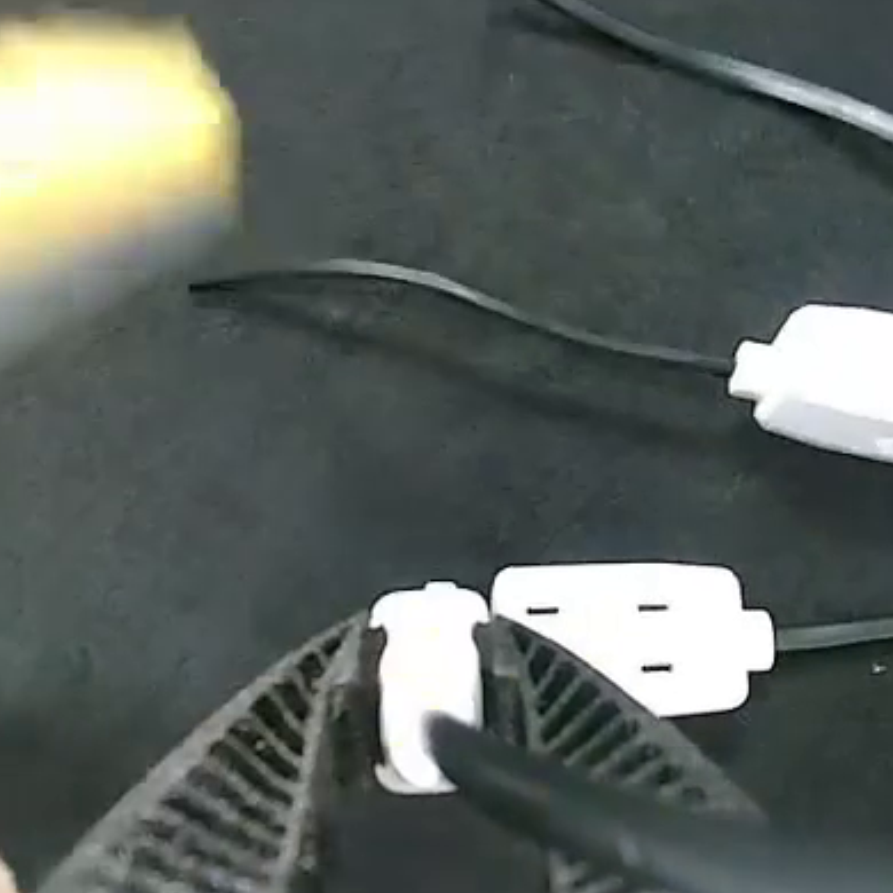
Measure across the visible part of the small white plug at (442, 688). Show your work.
True span ≈ 1.2 cm
Endpoints: (378, 688), (479, 688)
Span in pixels = 479 - 378 = 101 px
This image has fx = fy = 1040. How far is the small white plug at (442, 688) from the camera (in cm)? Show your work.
Depth = focal length * true span / span in pixels = 1040 * 1.2 / 101 = 12.4 cm
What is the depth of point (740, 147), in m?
0.243
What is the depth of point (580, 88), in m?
0.249
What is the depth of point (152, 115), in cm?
17.2
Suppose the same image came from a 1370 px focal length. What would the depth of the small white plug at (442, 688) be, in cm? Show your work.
Depth = focal length * true span / span in pixels = 1370 * 1.2 / 101 = 16.3 cm
